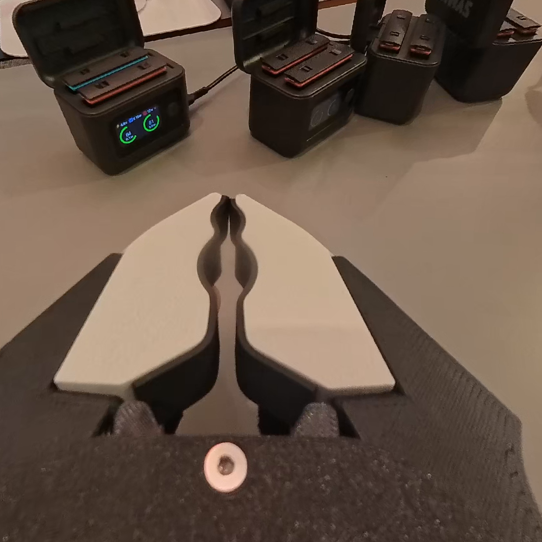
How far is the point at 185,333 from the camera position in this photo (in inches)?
2.89

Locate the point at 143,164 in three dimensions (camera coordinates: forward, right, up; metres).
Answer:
(0.228, -0.092, 0.076)

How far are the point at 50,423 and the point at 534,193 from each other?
0.941 ft

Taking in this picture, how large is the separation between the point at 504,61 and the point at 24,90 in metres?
0.382

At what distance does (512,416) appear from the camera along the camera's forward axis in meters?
0.173

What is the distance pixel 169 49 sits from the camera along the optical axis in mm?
307

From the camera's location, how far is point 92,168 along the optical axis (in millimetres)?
221

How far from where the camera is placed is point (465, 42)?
0.254 metres

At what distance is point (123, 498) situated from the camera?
4.8 cm

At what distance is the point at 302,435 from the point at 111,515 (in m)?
0.029

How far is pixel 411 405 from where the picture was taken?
2.70 inches

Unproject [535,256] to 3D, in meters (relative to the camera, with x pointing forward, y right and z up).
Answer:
(0.219, 0.145, 0.012)

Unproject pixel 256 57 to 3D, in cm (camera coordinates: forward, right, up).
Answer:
(22.2, -1.3, 14.8)

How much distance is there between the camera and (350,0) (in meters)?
0.391

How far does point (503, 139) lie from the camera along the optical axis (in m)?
0.272
